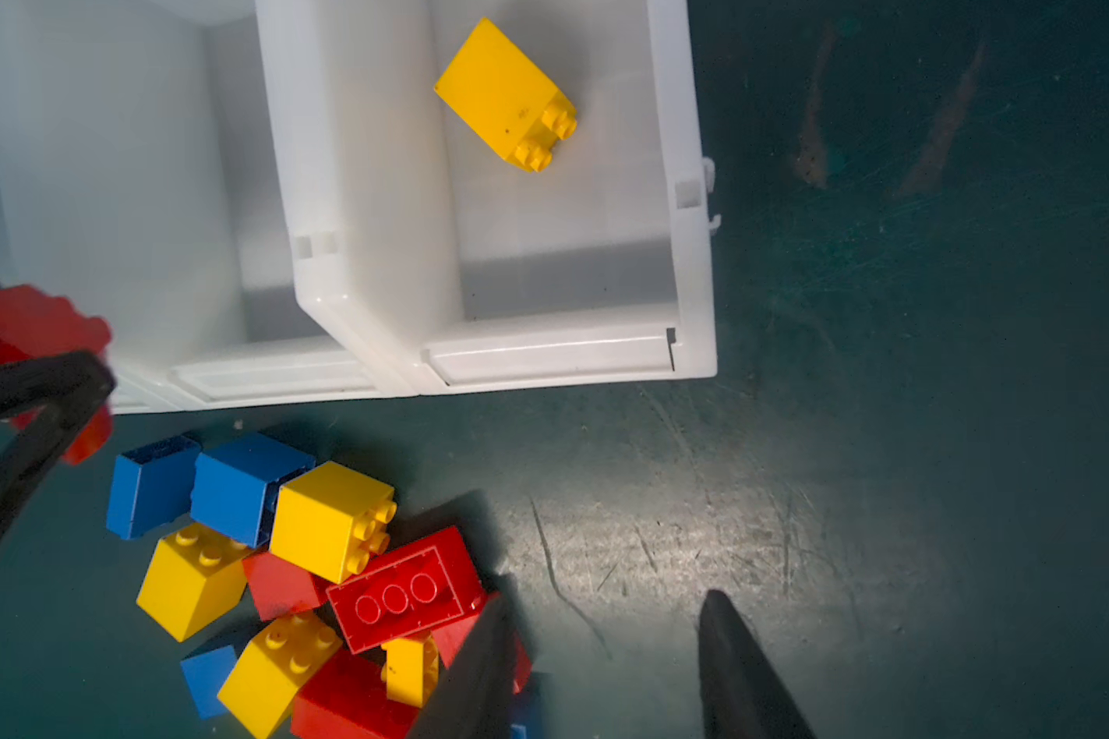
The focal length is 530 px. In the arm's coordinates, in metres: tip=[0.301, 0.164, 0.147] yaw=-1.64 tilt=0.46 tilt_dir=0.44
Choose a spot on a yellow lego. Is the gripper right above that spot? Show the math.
Yellow lego: at (496, 90)
Where the gripper would land: (661, 432)
Offset right in the picture ≈ -0.059 m
Offset up in the picture ≈ 0.127 m
Picture right, in the arm's axes = (cos(yaw), sin(yaw)) = (cos(-1.64), sin(-1.64)) = (-0.069, -0.998)
Picture up, in the arm's axes = (-sin(yaw), cos(yaw)) = (0.998, -0.069)
Move = offset right × picture right + offset up × picture up = -0.059 × (-0.069, -0.998) + 0.127 × (0.998, -0.069) = (0.131, 0.050) m
Target = tip + move = (0.301, 0.164) + (0.131, 0.050) = (0.432, 0.214) m
Distance to move = √(0.131² + 0.050²) = 0.140 m
Lined up (within 0.02 m)? 0.140 ≥ 0.02, so no
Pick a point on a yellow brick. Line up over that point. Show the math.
Yellow brick: at (288, 651)
Where the gripper would land: (661, 432)
Offset right in the picture ≈ -0.180 m
Offset up in the picture ≈ -0.108 m
Picture right, in the arm's axes = (cos(yaw), sin(yaw)) = (cos(-1.64), sin(-1.64)) = (-0.069, -0.998)
Picture up, in the arm's axes = (-sin(yaw), cos(yaw)) = (0.998, -0.069)
Move = offset right × picture right + offset up × picture up = -0.180 × (-0.069, -0.998) + (-0.108) × (0.998, -0.069) = (-0.095, 0.187) m
Target = tip + move = (0.301, 0.164) + (-0.095, 0.187) = (0.206, 0.351) m
Distance to move = √((-0.095)² + 0.187²) = 0.210 m
Lined up before moving (within 0.02 m)? 0.210 ≥ 0.02, so no
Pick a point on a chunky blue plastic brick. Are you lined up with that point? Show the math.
Chunky blue plastic brick: at (153, 469)
Where the gripper would land: (661, 432)
Offset right in the picture ≈ -0.253 m
Offset up in the picture ≈ -0.027 m
Picture right, in the arm's axes = (cos(yaw), sin(yaw)) = (cos(-1.64), sin(-1.64)) = (-0.069, -0.998)
Picture up, in the arm's axes = (-sin(yaw), cos(yaw)) = (0.998, -0.069)
Move = offset right × picture right + offset up × picture up = -0.253 × (-0.069, -0.998) + (-0.027) × (0.998, -0.069) = (-0.009, 0.254) m
Target = tip + move = (0.301, 0.164) + (-0.009, 0.254) = (0.292, 0.418) m
Distance to move = √((-0.009)² + 0.254²) = 0.254 m
Lined up (within 0.02 m)? 0.254 ≥ 0.02, so no
